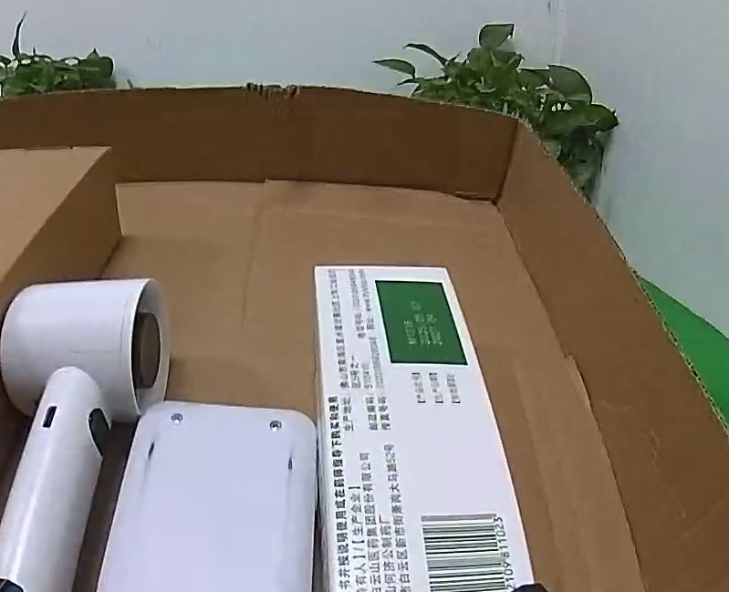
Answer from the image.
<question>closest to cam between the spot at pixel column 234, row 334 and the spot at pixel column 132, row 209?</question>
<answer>spot at pixel column 234, row 334</answer>
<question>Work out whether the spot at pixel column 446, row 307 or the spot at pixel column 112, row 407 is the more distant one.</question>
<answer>spot at pixel column 446, row 307</answer>
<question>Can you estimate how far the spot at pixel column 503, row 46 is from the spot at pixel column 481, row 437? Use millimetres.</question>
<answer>1154</answer>
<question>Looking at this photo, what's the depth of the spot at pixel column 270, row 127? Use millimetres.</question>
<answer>380</answer>
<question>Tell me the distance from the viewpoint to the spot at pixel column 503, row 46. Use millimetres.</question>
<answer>1134</answer>
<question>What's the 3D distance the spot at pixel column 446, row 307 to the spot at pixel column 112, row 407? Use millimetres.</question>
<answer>142</answer>
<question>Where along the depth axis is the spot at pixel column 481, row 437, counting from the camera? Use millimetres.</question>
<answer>190</answer>
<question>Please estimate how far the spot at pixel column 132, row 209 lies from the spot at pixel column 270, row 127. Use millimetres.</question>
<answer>110</answer>
